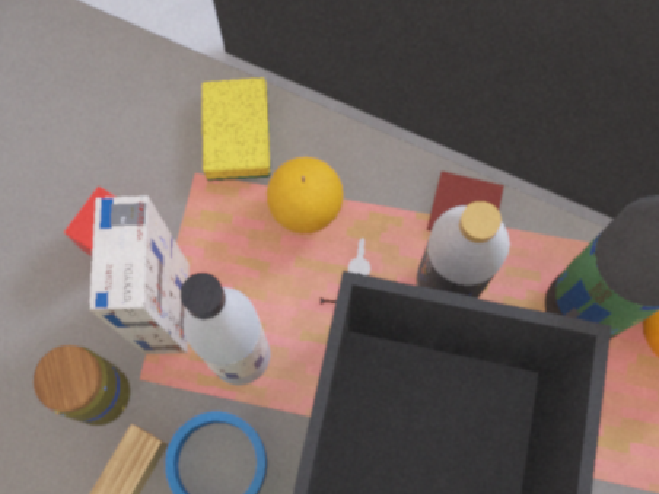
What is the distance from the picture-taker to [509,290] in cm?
76.2

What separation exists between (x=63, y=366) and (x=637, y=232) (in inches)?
18.15

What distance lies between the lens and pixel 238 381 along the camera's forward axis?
27.86 inches

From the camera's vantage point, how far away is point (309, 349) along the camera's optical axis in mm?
744

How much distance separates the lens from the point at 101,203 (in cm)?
59.5

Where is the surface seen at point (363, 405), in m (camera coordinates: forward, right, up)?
(0.724, 0.031, -0.150)

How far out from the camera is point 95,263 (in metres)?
0.579

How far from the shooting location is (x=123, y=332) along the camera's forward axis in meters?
0.648

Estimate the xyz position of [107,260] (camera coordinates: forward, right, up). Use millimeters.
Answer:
(580, -172, -10)

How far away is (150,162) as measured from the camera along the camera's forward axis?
2.655 feet

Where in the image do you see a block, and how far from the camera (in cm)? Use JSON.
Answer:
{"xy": [126, 474], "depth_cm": 67.6}

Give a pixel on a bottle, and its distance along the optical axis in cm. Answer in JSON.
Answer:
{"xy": [223, 330], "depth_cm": 57.1}

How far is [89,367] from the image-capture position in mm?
632
